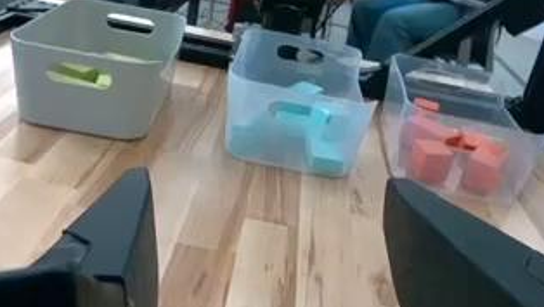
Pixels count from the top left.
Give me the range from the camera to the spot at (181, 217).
Around 43.3 centimeters.
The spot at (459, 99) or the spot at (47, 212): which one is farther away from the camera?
Looks like the spot at (459, 99).
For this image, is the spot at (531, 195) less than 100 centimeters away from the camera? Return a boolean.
true
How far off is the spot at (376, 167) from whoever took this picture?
The camera is 57.4 centimeters from the spot at (376, 167).
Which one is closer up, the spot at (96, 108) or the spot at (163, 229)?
Should be the spot at (163, 229).
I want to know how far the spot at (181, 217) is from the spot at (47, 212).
~9.6 centimeters
